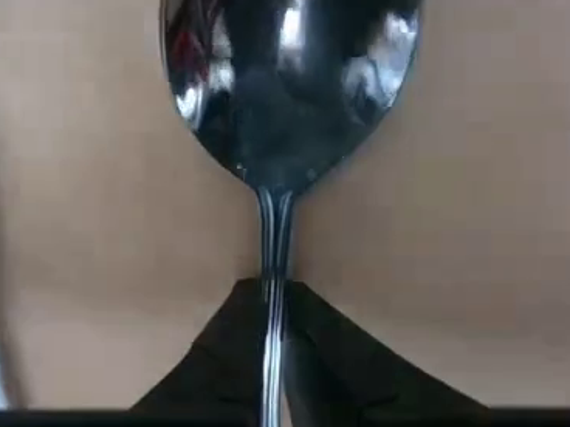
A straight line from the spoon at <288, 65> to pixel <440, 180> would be 0.037 meters long.
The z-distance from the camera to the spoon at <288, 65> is 0.086 meters.
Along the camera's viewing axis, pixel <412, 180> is 0.100 meters out.
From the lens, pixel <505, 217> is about 0.103 meters away.
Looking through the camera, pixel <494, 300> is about 0.112 meters away.
